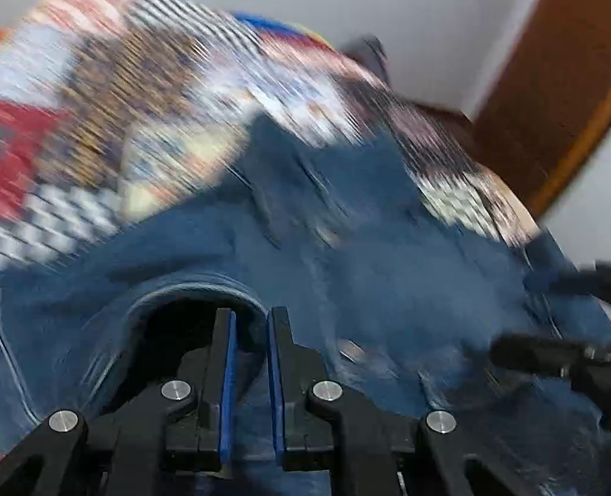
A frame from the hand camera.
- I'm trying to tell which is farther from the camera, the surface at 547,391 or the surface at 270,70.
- The surface at 270,70 is the more distant one.
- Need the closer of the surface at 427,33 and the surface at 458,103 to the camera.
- Going with the surface at 427,33.
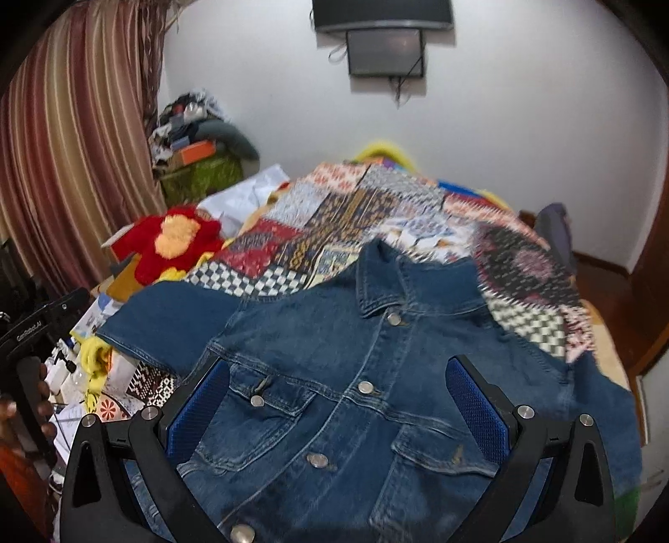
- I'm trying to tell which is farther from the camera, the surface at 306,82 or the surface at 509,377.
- The surface at 306,82 is the more distant one.
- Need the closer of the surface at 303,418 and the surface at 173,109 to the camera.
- Going with the surface at 303,418.
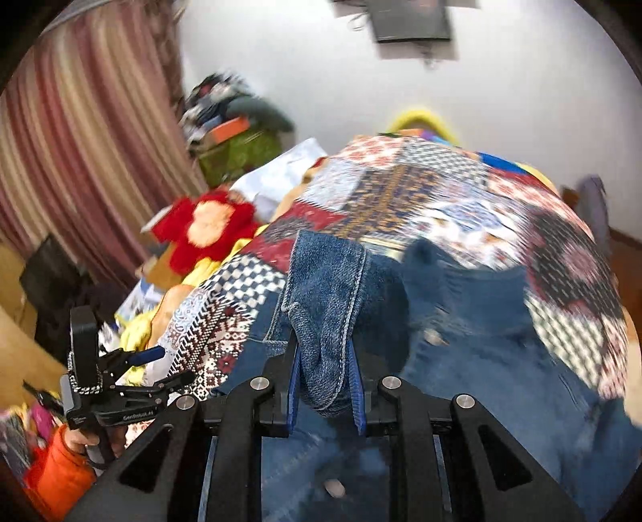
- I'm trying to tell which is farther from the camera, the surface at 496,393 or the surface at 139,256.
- The surface at 139,256 is the more distant one.
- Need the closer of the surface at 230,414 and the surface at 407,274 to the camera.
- Going with the surface at 230,414.
